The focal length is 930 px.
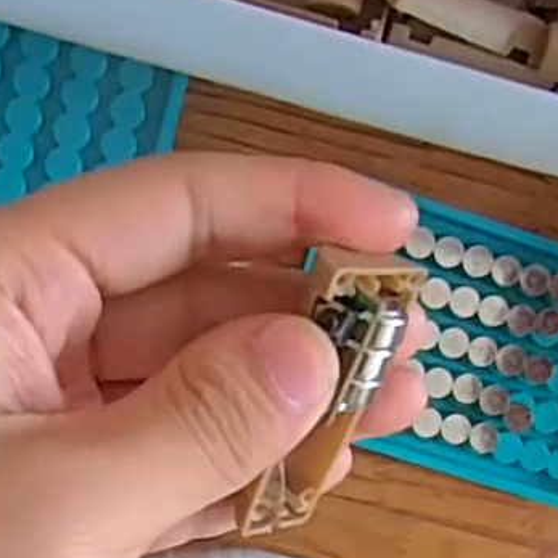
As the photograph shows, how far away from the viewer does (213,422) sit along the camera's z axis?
0.410 ft

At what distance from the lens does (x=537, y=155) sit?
0.766 ft

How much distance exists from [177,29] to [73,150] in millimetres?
100

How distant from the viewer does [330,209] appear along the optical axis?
139 mm

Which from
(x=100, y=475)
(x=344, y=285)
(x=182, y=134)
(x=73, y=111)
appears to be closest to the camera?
(x=100, y=475)

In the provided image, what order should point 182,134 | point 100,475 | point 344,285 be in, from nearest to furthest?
point 100,475 → point 344,285 → point 182,134

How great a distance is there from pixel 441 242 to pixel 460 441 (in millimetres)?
75

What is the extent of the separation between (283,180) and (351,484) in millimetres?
231

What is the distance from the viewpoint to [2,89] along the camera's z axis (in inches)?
12.05

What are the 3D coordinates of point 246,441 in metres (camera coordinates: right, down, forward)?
(-0.004, 0.023, 0.127)

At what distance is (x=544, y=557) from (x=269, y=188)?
270mm

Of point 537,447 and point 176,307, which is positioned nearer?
point 176,307

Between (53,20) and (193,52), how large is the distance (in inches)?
1.28

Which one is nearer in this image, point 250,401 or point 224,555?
point 250,401

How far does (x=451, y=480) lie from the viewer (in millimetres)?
354

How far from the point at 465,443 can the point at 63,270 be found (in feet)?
0.81

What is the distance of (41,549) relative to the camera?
10.9 cm

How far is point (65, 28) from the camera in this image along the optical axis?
0.22 m

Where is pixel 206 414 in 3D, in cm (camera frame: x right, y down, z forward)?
(-1.0, 1.8, 12.5)

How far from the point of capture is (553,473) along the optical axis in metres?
0.35

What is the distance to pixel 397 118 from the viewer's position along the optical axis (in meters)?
0.23

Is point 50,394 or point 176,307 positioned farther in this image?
point 176,307

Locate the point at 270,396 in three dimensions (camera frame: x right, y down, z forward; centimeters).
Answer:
(-0.1, 1.7, 12.9)
